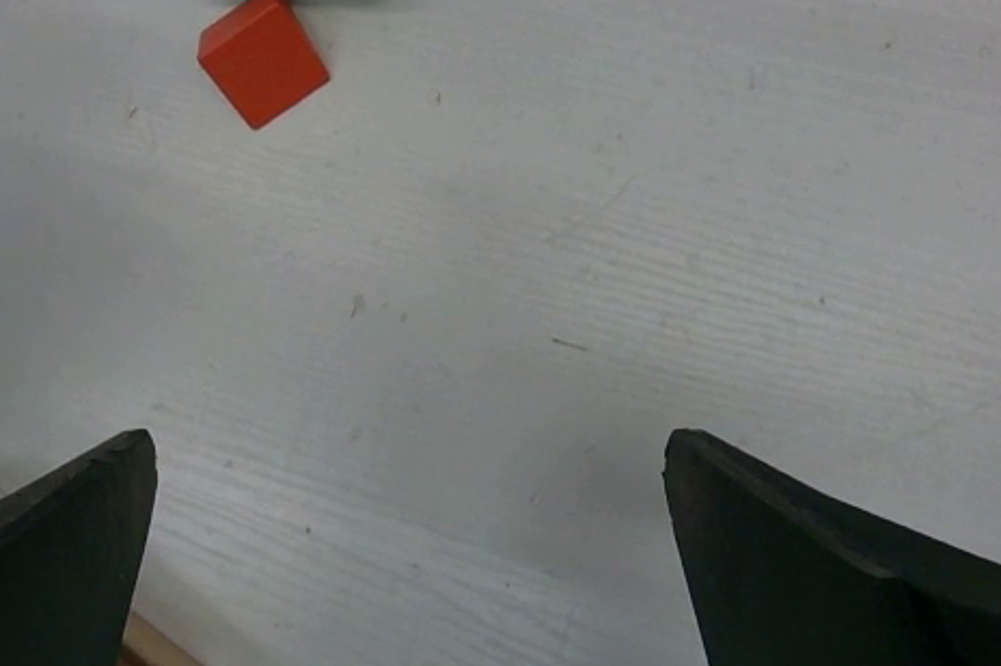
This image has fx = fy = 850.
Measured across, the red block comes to 0.029 m.
